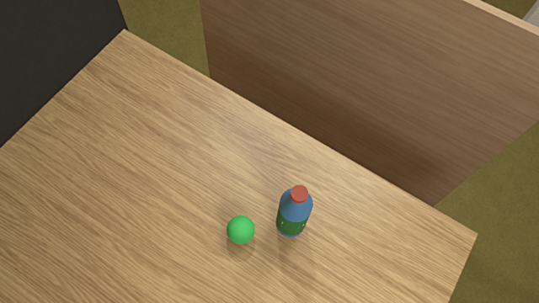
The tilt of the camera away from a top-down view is 25 degrees.
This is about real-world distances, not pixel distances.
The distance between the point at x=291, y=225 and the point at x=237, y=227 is 11 centimeters.
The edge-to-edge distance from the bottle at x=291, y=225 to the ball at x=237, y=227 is 5 centimeters.
